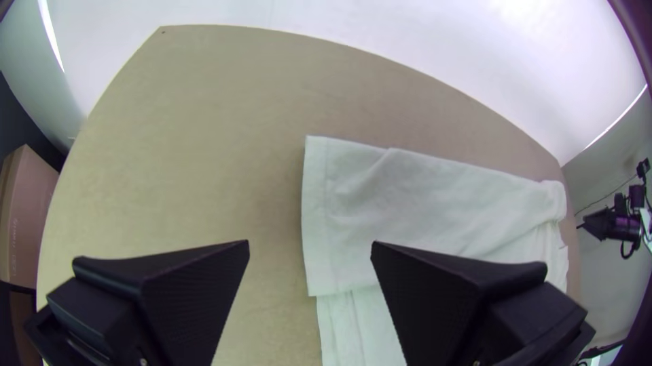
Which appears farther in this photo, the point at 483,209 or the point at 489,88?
the point at 489,88

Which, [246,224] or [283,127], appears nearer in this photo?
[246,224]

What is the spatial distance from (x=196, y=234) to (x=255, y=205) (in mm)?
58

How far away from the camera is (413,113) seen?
0.987 feet

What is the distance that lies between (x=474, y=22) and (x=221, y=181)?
18.51 inches

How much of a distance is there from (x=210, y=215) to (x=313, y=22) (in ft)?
1.103

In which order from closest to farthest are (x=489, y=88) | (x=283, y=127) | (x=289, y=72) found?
1. (x=283, y=127)
2. (x=289, y=72)
3. (x=489, y=88)

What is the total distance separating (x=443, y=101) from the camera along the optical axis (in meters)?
0.340

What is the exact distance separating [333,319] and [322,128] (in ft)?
0.624

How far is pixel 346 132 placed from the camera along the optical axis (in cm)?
25.4

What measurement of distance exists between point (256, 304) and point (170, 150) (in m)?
0.164

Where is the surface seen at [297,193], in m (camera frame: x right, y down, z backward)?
(-0.012, 0.007, -0.212)

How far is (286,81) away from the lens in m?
0.268

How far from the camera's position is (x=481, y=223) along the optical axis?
252 millimetres

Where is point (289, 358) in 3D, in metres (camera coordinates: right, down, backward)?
(-0.017, 0.139, -0.151)

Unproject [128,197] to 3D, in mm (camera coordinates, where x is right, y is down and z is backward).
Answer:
(-171, 11, -171)

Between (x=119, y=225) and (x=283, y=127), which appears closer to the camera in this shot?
(x=119, y=225)

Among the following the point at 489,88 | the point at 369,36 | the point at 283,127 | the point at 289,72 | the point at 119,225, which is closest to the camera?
the point at 119,225

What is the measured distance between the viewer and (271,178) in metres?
0.212

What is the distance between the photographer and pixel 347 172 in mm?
233

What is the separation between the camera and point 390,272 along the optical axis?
0.088 meters

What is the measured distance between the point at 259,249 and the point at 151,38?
37.9 cm

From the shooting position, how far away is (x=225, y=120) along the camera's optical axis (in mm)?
226
